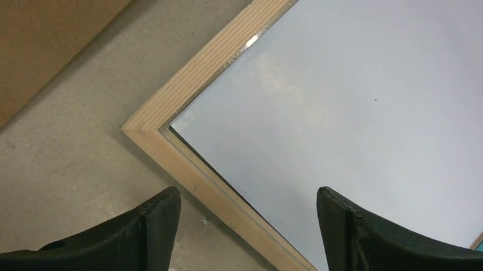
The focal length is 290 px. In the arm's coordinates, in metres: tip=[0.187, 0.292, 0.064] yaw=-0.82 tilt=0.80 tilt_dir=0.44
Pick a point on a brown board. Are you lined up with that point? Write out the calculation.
Brown board: at (27, 35)
Spot straight below the gripper: (226, 174)
Error right in the picture ≈ -0.107 m
Error up in the picture ≈ 0.080 m
Picture right, in the arm's axes = (cos(yaw), sin(yaw)) = (cos(-0.82), sin(-0.82)) = (0.682, -0.731)
Picture up, in the arm's axes = (-sin(yaw), cos(yaw)) = (0.731, 0.682)
Move = error right * picture right + error up * picture up = -0.107 * (0.682, -0.731) + 0.080 * (0.731, 0.682) = (-0.014, 0.133) m
Target = tip + move = (0.187, 0.292) + (-0.014, 0.133) = (0.173, 0.425) m
Distance to move = sqrt((-0.014)^2 + 0.133^2) = 0.134 m
Lined up (within 0.02 m)? 0.134 >= 0.02, so no
